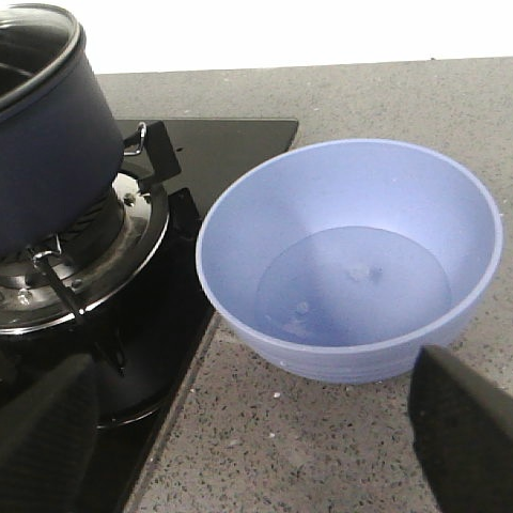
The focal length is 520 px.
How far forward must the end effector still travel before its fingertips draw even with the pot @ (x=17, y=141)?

0.180 meters

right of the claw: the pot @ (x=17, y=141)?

nope

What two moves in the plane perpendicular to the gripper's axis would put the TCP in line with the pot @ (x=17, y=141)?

left: 0.124 meters; up: 0.025 meters

